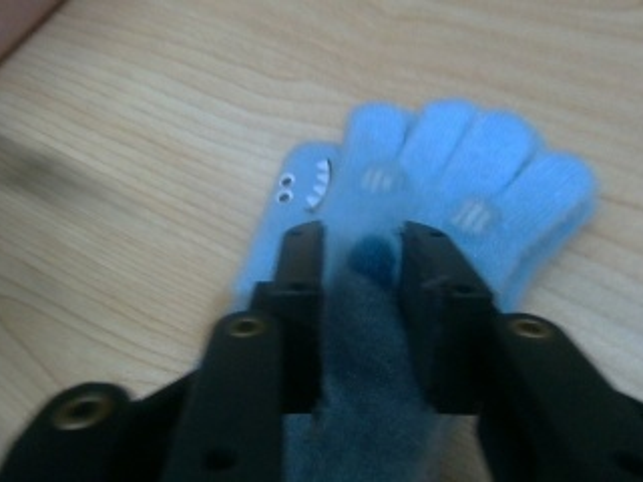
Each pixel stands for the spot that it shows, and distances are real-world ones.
How far is it from pixel x=175, y=368 over to pixel x=581, y=233?
about 5.3 in
How far is it from pixel x=73, y=149 over to pixel x=529, y=342?
about 7.1 in
How far is it from pixel x=125, y=75 over to pixel x=286, y=105?
about 3.0 in
How far is pixel x=390, y=244 from me, looking through this camera?
about 4.0 in
How far does pixel x=581, y=233 lie from the point of view of this shot?
about 5.4 in
Which is closest to the camera between pixel x=175, y=368 and pixel x=73, y=149?
pixel x=175, y=368
How far away from the viewer does pixel x=529, y=342 sit?
about 2.6 in
how far away is pixel x=125, y=75 from the camera in this shot
about 7.5 in
